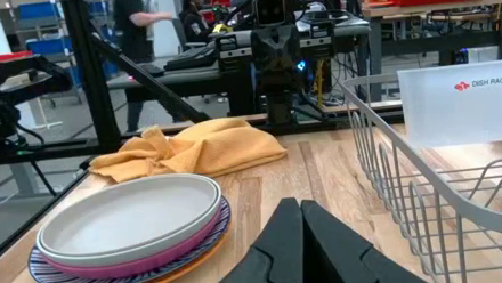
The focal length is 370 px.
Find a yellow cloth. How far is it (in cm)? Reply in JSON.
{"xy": [221, 146], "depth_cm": 60.8}
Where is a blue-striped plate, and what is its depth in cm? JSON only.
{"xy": [47, 274], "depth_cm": 35.1}
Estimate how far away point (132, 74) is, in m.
0.787
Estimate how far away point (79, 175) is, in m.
0.683
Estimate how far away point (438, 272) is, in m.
0.338
